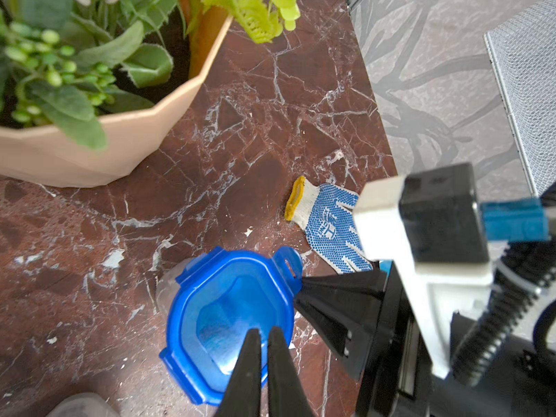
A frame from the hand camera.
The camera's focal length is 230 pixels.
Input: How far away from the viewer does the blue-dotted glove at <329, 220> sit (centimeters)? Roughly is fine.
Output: 41 cm
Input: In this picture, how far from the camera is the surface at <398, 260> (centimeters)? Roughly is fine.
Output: 10 cm
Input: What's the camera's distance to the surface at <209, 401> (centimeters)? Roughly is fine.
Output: 13 cm
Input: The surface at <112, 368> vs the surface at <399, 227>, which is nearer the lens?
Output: the surface at <399, 227>
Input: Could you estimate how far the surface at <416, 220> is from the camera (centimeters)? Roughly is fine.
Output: 9 cm
